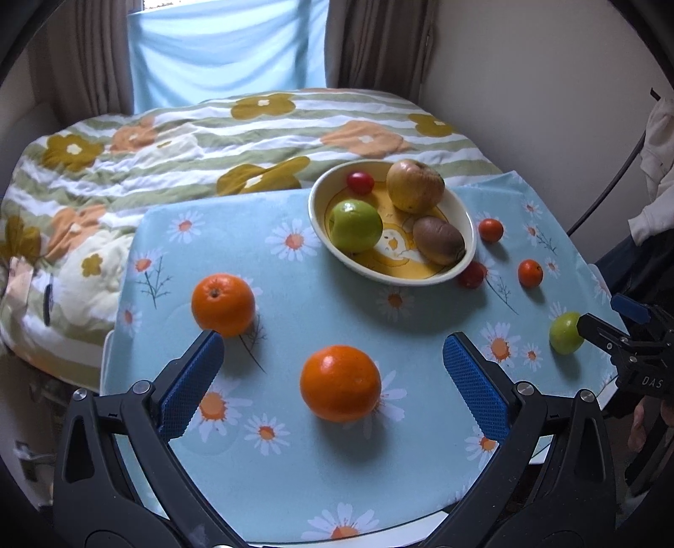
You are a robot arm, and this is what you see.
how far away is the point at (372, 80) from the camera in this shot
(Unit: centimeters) 121.4 cm.
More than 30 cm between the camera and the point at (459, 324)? No.
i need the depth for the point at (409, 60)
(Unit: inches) 43.7 in.
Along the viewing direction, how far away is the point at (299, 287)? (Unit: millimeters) 253 mm.
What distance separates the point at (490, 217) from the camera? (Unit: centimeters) 35.1 cm.
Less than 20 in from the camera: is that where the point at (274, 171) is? No.
